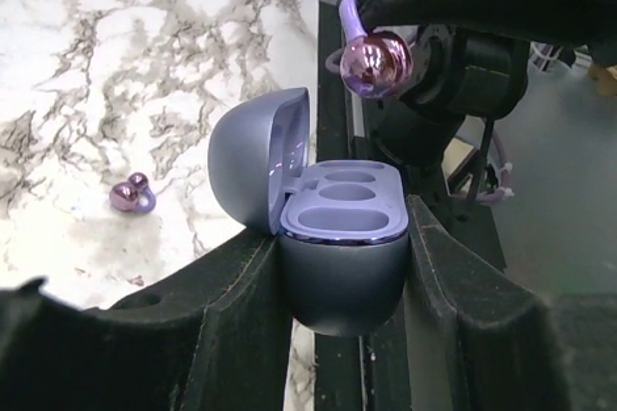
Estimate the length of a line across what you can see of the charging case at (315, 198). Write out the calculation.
Physical size ≈ 5.3 cm
Edges: (250, 100), (392, 313)
Size in pixels = sqrt((392 - 250)^2 + (313 - 100)^2) = 256 px
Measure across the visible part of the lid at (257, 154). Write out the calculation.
Physical size ≈ 2.7 cm
Edges: (253, 228), (261, 97)
Size in pixels = sqrt((261 - 253)^2 + (228 - 97)^2) = 131 px
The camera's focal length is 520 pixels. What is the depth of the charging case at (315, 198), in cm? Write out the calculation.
Depth = focal length * physical size / size in pixels = 520 * 5.3 / 256 = 10.8 cm
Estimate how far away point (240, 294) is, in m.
0.082
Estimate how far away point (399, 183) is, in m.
0.132
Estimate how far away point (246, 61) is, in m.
0.488
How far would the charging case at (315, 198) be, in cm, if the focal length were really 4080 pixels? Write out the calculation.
Depth = focal length * physical size / size in pixels = 4080 * 5.3 / 256 = 84.5 cm
